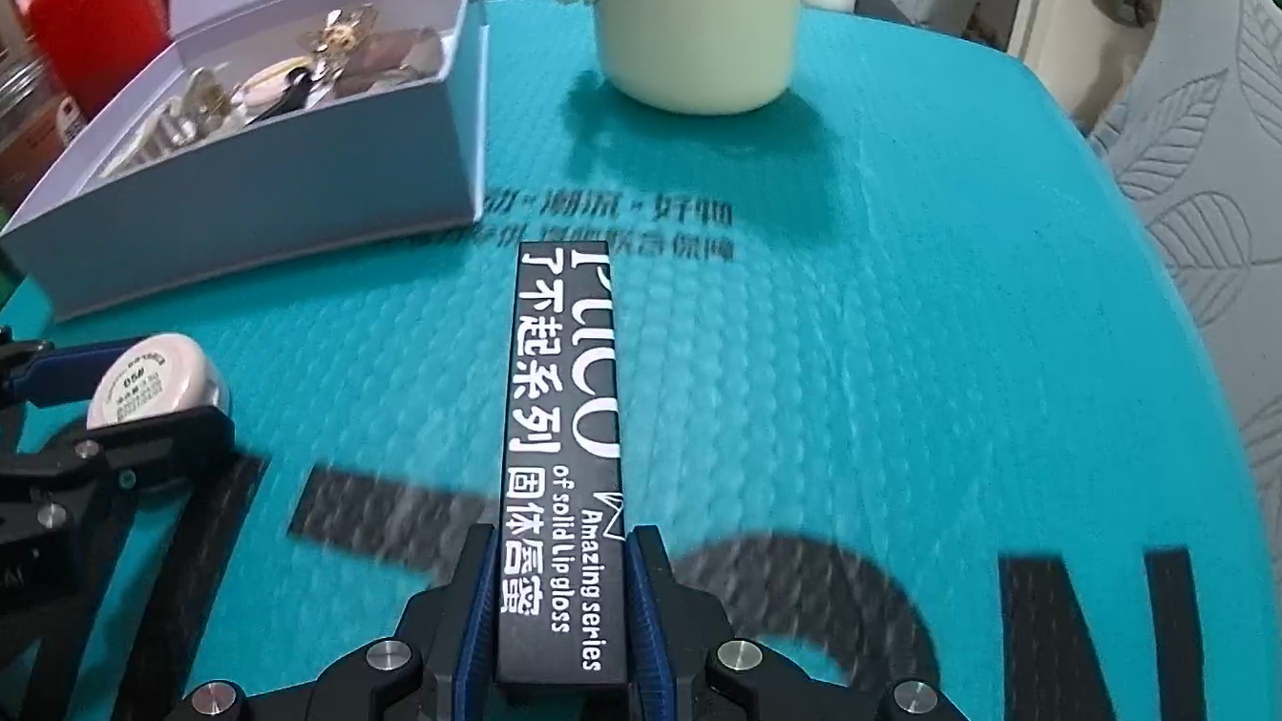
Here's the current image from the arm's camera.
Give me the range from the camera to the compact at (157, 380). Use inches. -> approximately 5.7 in
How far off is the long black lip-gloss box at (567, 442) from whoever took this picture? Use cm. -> approximately 12.4 cm
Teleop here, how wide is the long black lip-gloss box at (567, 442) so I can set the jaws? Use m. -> approximately 0.024 m
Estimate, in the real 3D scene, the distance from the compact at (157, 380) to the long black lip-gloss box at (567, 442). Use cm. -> approximately 12.4 cm
